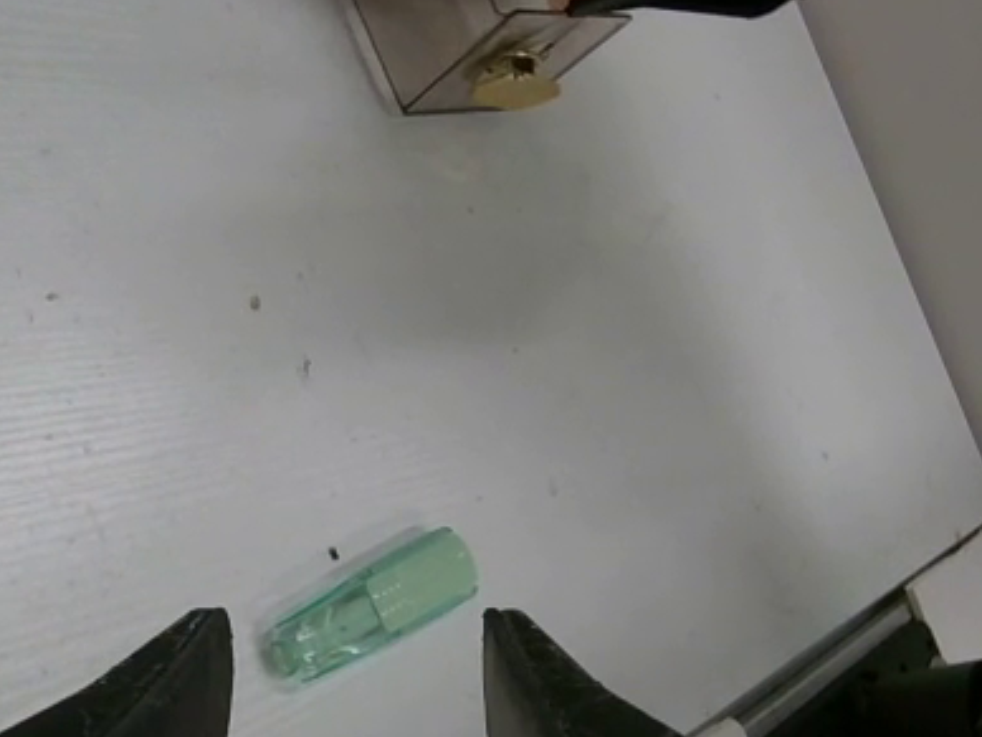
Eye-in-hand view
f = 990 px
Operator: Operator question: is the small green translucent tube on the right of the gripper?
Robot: Yes.
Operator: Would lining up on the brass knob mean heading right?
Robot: Yes.
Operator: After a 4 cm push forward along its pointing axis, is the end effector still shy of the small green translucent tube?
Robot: Yes.
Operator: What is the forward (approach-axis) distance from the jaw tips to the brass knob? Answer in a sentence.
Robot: Counting only the direction the gripper points, the brass knob is ahead of the jaw tips by 30.7 cm.
